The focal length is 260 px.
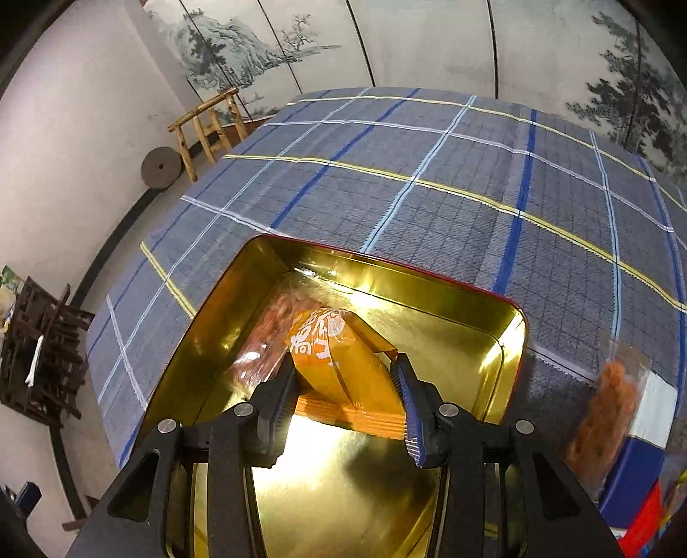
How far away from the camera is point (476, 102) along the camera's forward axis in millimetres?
297

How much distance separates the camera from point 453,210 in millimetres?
200

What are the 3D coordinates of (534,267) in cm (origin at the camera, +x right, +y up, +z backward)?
(13.7, 1.7, -15.5)

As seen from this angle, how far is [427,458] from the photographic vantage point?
6.2cm

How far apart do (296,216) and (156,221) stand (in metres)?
2.407

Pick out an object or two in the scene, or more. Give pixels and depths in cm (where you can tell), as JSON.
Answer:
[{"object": "orange snack packet", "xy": [338, 360], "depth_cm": 9.5}, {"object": "dark rack", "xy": [38, 356]}]

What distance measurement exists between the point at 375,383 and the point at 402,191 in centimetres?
18.7

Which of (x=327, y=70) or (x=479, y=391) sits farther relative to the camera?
(x=327, y=70)

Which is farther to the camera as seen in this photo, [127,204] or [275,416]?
[127,204]

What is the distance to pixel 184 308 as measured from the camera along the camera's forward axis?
0.230 meters

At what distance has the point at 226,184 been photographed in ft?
1.108

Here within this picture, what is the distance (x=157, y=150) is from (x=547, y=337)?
3123 millimetres

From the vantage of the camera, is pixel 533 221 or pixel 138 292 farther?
pixel 138 292

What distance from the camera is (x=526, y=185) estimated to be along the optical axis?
19.3 centimetres

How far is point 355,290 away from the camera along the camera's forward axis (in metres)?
0.181

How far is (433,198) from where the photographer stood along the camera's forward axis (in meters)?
0.213

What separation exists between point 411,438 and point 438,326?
0.301ft

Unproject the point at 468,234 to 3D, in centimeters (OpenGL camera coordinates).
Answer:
(9.5, 4.3, -18.5)
